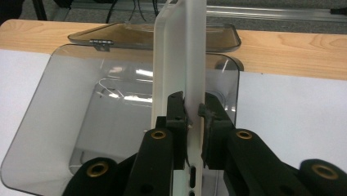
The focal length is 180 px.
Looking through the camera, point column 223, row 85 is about 28.0 cm away.
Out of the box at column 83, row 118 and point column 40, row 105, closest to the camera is point column 40, row 105.
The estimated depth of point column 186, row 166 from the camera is 8.9 cm.
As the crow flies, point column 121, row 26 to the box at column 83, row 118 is 19.6 cm.
